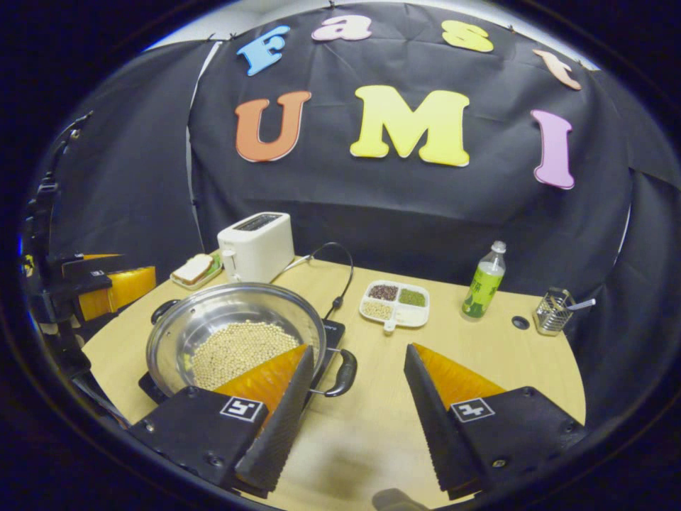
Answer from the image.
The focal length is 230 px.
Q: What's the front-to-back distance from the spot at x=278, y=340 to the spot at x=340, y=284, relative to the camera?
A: 28.2 cm
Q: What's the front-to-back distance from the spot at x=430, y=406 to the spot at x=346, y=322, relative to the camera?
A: 39.6 cm
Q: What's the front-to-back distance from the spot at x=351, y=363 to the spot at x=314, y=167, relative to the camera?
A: 45.0 cm
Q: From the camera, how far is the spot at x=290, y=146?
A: 67.0 cm
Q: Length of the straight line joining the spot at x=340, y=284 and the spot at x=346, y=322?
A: 15.1 cm
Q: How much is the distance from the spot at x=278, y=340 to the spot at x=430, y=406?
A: 28.8 cm
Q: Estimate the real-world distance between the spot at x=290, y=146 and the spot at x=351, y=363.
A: 72.5 cm
